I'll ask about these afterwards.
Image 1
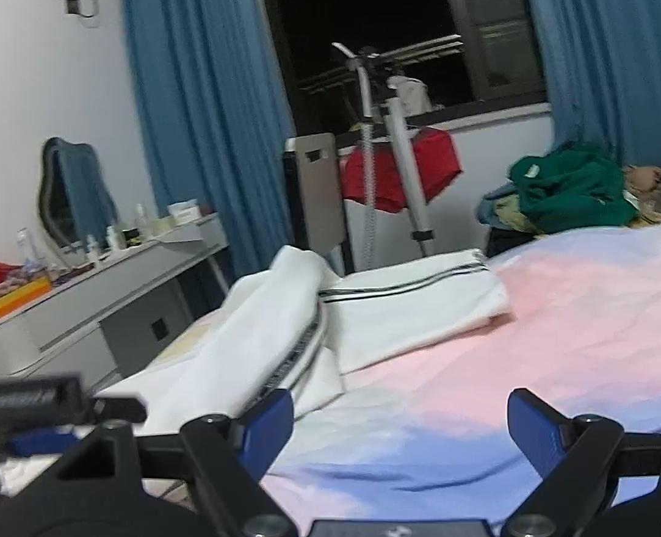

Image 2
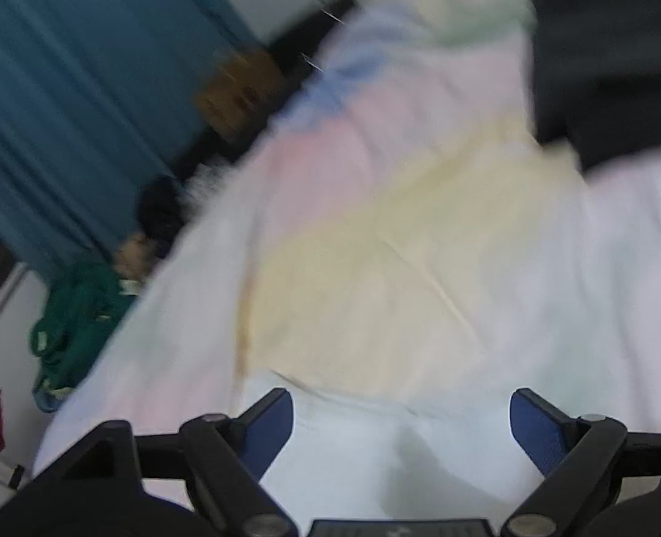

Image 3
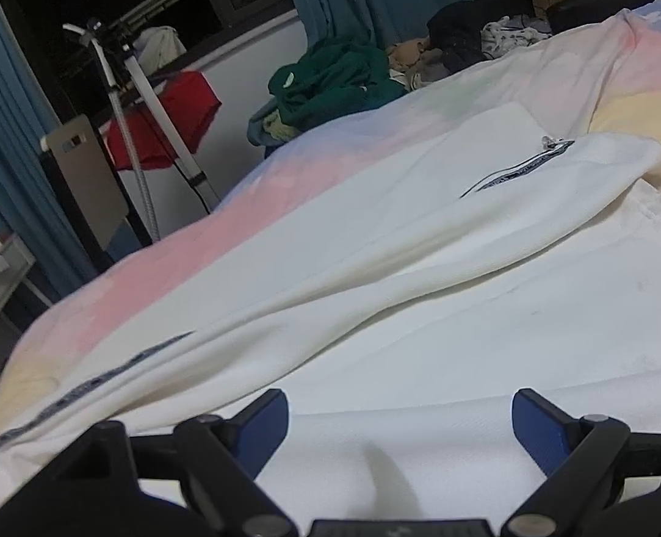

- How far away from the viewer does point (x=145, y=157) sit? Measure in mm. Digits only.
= 1442
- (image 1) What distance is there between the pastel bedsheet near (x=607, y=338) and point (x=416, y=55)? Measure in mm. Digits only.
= 2105
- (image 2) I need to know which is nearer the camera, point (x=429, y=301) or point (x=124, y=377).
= point (x=429, y=301)
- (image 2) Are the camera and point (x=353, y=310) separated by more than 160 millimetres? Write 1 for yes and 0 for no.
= 1
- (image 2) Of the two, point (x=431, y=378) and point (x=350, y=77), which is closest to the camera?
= point (x=431, y=378)
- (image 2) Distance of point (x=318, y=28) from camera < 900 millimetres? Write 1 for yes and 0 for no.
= 0
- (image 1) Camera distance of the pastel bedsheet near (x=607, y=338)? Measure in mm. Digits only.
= 390
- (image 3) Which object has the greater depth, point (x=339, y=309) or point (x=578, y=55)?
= point (x=578, y=55)
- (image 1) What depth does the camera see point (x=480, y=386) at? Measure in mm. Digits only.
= 409
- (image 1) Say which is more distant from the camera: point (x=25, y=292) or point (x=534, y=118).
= point (x=534, y=118)
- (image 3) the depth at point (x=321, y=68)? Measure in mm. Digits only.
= 1401
